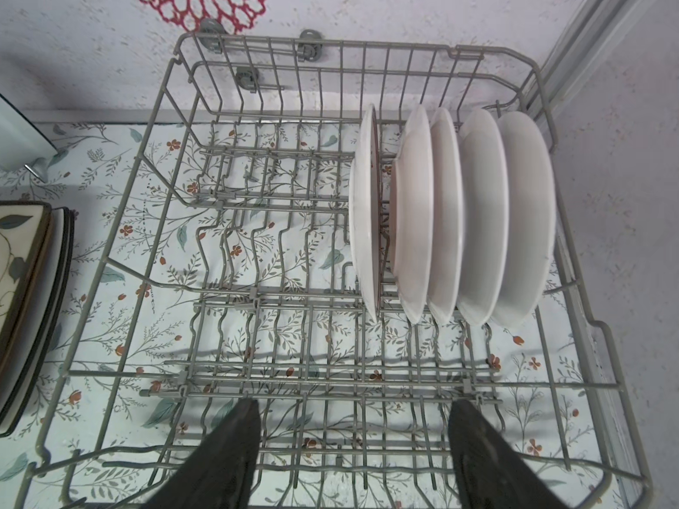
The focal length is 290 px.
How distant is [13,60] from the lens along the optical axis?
40.4 centimetres

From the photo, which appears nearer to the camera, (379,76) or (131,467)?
(131,467)

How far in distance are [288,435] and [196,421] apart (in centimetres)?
9.2

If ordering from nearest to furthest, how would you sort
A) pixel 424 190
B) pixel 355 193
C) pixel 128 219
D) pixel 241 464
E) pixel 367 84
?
pixel 241 464 → pixel 424 190 → pixel 355 193 → pixel 128 219 → pixel 367 84

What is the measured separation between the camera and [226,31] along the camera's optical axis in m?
0.372

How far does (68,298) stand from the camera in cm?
34.2

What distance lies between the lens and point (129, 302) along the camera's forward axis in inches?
13.43

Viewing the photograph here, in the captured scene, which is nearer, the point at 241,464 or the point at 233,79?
the point at 241,464

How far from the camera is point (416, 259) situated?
0.637ft

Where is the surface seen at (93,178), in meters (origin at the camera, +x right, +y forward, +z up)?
(-0.320, 0.398, 0.094)

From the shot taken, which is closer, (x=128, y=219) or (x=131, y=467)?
(x=131, y=467)

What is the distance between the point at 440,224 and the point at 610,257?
0.989 ft

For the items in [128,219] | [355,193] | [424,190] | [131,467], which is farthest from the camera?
[128,219]

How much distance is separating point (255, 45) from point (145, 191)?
8.91 inches

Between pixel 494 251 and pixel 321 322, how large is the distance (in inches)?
7.87

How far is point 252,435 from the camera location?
0.092m

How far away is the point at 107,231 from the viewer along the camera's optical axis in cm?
37.1

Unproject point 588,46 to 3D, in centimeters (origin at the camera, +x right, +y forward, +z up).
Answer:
(31.1, 34.1, 24.3)

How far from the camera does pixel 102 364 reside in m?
0.319

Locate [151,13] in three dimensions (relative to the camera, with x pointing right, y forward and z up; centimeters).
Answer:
(-22.2, 35.5, 26.9)

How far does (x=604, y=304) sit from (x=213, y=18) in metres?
0.584

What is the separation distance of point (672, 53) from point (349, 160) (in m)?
0.346

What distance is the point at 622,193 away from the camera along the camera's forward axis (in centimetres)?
32.1
